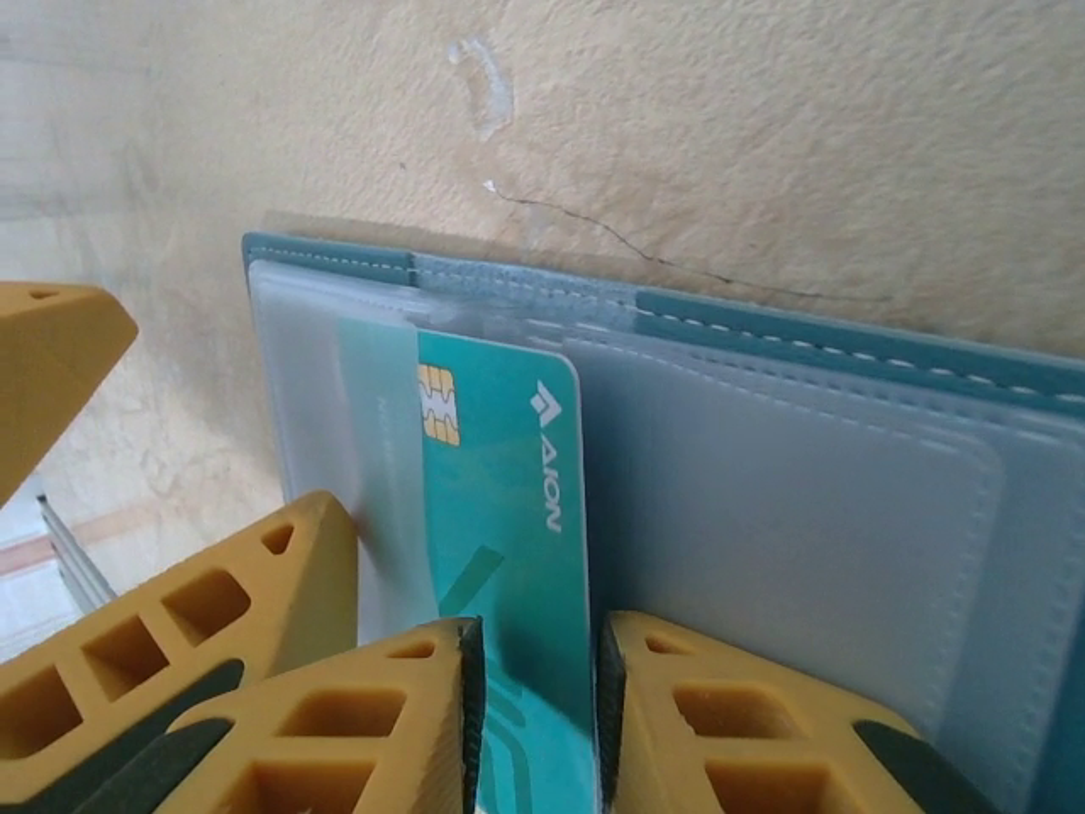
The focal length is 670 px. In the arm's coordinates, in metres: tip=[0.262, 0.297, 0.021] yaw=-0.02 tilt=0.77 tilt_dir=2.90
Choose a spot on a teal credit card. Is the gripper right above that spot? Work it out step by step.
Teal credit card: pixel (511, 492)
Going straight down, the gripper lands at: (543, 643)
Gap right in the picture ≈ -0.004 m
Gap up in the picture ≈ 0.022 m
Picture right, in the arm's axes = (cos(yaw), sin(yaw)) = (cos(-0.02), sin(-0.02)) = (1.000, -0.020)
Picture up, in the arm's axes = (-sin(yaw), cos(yaw)) = (0.020, 1.000)
Move = gap right × picture right + gap up × picture up = -0.004 × (1.000, -0.020) + 0.022 × (0.020, 1.000) = (-0.004, 0.022) m
Target = tip + move = (0.262, 0.297) + (-0.004, 0.022) = (0.258, 0.319) m
Distance to move = √((-0.004)² + 0.022²) = 0.022 m
Lined up (within 0.02 m)? 0.022 ≥ 0.02, so no
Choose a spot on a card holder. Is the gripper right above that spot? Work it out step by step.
Card holder: pixel (814, 324)
Going straight down, the gripper lands at: (543, 643)
Gap right in the picture ≈ 0.029 m
Gap up in the picture ≈ 0.048 m
Picture right, in the arm's axes = (cos(yaw), sin(yaw)) = (cos(-0.02), sin(-0.02)) = (1.000, -0.020)
Picture up, in the arm's axes = (-sin(yaw), cos(yaw)) = (0.020, 1.000)
Move = gap right × picture right + gap up × picture up = 0.029 × (1.000, -0.020) + 0.048 × (0.020, 1.000) = (0.030, 0.047) m
Target = tip + move = (0.262, 0.297) + (0.030, 0.047) = (0.292, 0.344) m
Distance to move = √(0.030² + 0.047²) = 0.056 m
Lined up (within 0.02 m)? 0.056 ≥ 0.02, so no
